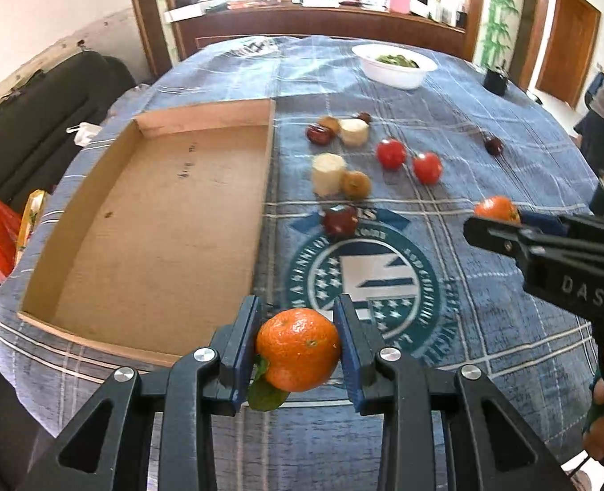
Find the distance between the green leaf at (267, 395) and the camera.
It's 4 inches away.
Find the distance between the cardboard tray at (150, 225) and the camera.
It's 9 inches away.
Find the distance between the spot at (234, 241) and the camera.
It's 9 inches away.
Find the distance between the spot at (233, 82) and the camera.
It's 17 inches away.
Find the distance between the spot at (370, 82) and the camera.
It's 15 inches away.
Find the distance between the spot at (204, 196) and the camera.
It's 10 inches away.
